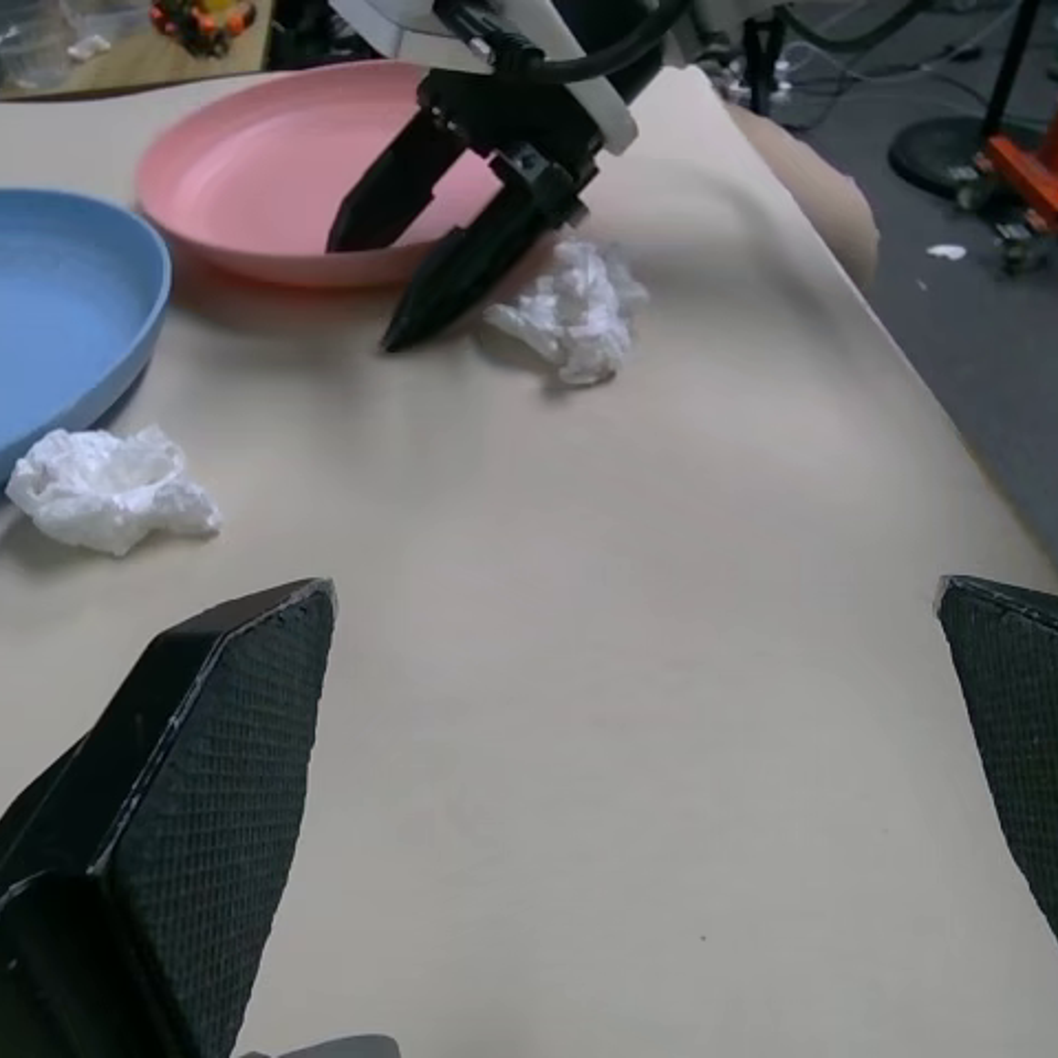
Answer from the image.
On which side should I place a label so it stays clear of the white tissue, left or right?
Right.
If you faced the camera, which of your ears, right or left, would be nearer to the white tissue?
Right.
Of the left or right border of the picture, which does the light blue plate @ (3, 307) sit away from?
Right.
